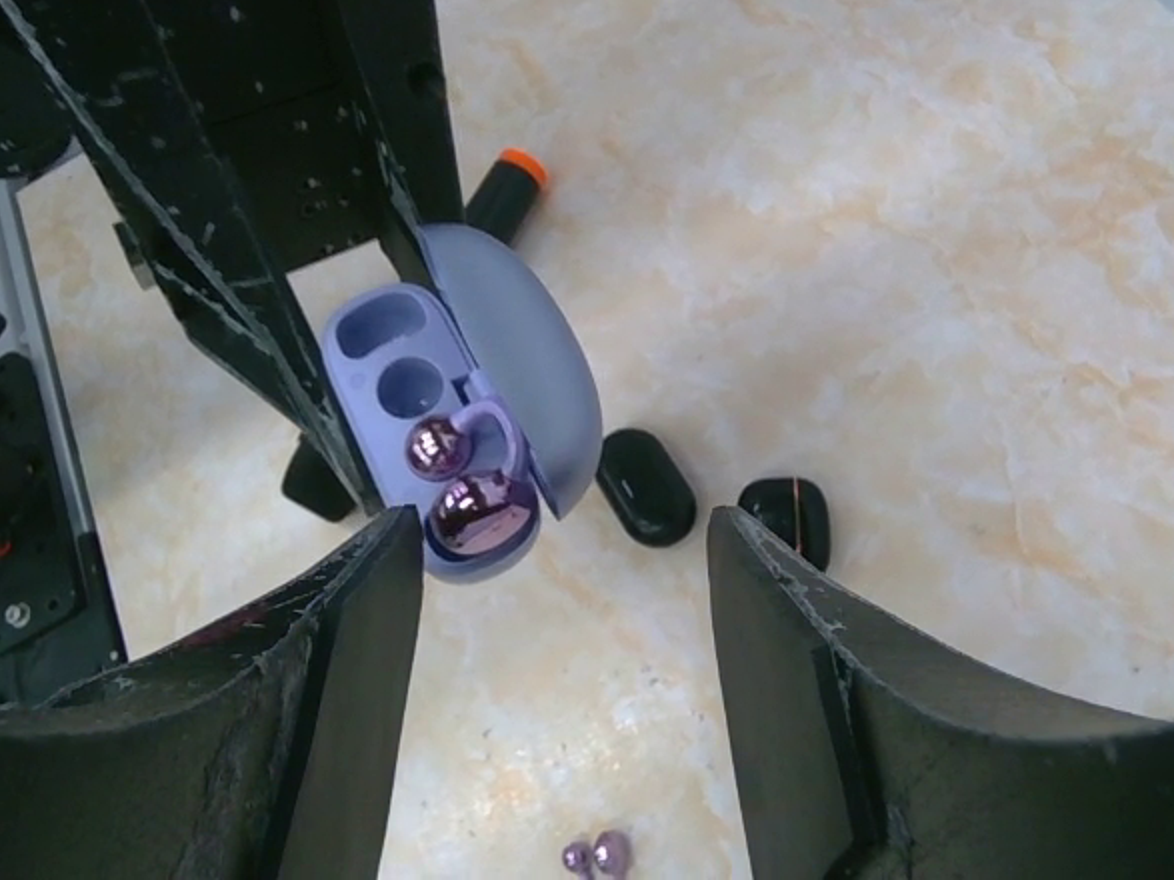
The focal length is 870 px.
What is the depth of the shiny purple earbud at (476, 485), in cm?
16.5
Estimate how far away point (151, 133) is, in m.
0.161
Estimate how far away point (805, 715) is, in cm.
8.7
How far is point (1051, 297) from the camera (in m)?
0.447
